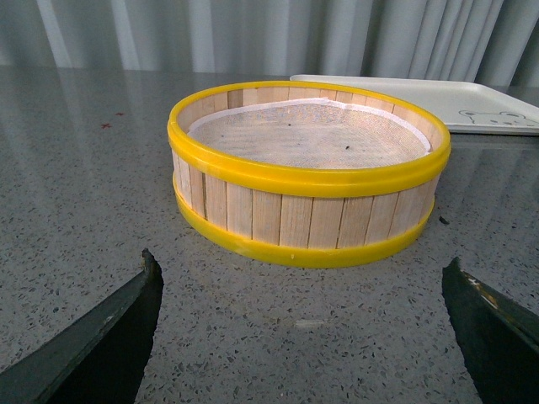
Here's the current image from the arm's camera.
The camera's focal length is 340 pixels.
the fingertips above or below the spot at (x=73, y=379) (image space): above
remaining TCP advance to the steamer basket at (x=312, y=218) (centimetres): 8.7
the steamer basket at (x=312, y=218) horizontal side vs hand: right
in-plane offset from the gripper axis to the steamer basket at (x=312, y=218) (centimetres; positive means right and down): 1.6, 3.3
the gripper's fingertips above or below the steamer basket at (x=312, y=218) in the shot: below
